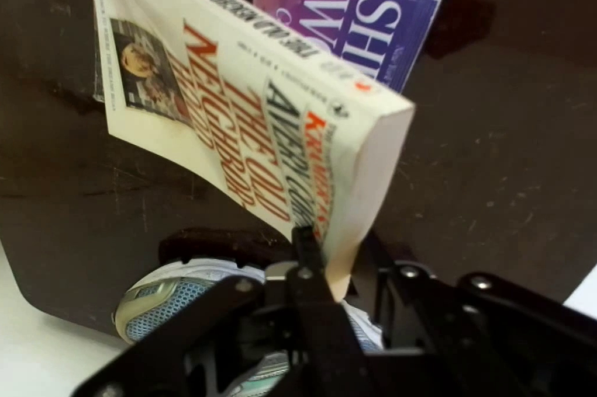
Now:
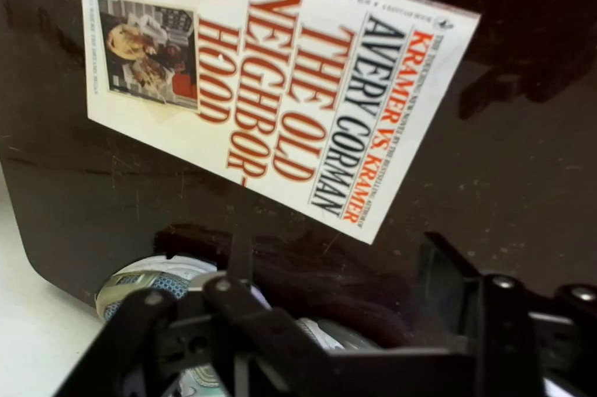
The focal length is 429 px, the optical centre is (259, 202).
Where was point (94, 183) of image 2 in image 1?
[93, 200]
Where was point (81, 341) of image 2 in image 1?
[91, 369]
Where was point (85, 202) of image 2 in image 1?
[84, 221]
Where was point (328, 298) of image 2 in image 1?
hidden
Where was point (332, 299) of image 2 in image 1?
hidden
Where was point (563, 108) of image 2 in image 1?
[569, 51]
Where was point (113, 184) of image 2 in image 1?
[114, 197]
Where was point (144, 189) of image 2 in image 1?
[149, 197]
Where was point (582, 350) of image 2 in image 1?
on the gripper
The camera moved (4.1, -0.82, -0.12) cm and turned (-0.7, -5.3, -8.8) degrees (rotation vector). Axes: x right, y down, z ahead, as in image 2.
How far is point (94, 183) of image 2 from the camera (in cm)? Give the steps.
Match in image 1: (93, 200)
Lens distortion: small
With the camera's turn undone = (93, 200) rotated by (0.7, 5.3, 8.8) degrees = (140, 173)
Shift in x = 140 − 94 = 46 px
Pixels from centre = 140 − 259 = -119 px
Depth = (focal length × move right − pixels from centre × move ahead) ÷ shift = (429 × 4.1 − (-119) × (-0.12)) ÷ 46 = (1758.9 − 14.28) ÷ 46 = 1744.62 ÷ 46 = 37.9 cm
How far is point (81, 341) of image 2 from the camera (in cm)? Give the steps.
Match in image 1: (91, 369)
Lens distortion: small
With the camera's turn undone = (91, 369) rotated by (0.7, 5.3, 8.8) degrees = (114, 334)
Shift in x = 114 − 81 = 33 px
Pixels from centre = 114 − 259 = -145 px
Depth = (focal length × move right − pixels from centre × move ahead) ÷ shift = (429 × 4.1 − (-145) × (-0.12)) ÷ 33 = (1758.9 − 17.4) ÷ 33 = 1741.5 ÷ 33 = 52.8 cm
